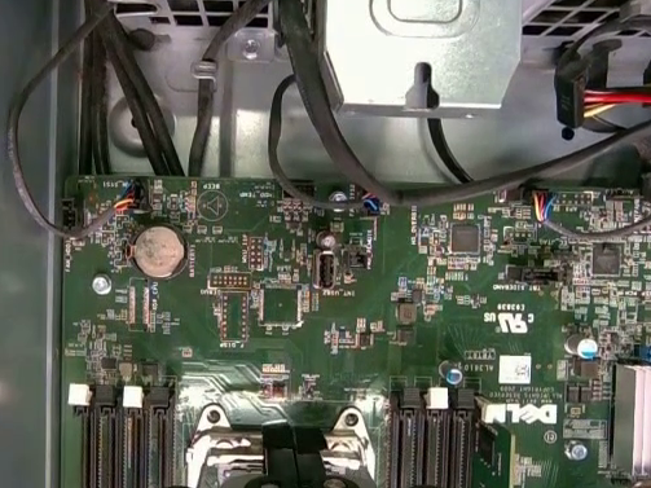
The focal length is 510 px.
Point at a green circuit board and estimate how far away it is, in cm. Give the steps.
Location: (300, 313)
Endpoints: (61, 352), (613, 367)
Size in the image = √((613 − 61)² + (367 − 352)²) = 552 px
True size ≈ 22.5 cm
Depth = focal length × true size ÷ size in the image = 510 × 22.5 ÷ 552 = 20.8 cm
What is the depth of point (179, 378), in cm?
20.7
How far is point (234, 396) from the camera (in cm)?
20.7
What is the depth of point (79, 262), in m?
0.207
